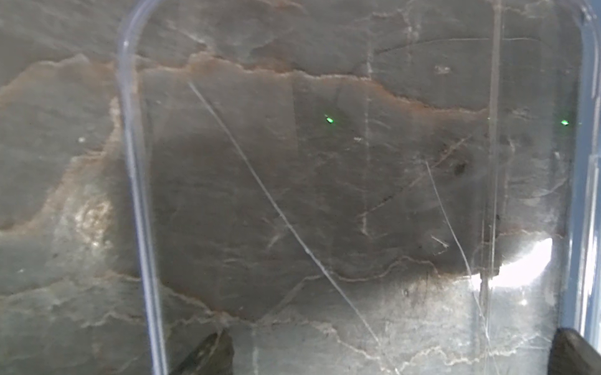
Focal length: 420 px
* **estimated depth of point column 399, row 163:** 10 cm
* **measured distance point column 234, row 116 to point column 5, row 208:** 5 cm
* **sensor-to-point column 79, row 44 distance:** 9 cm
* **point column 55, row 39 camera depth:** 9 cm
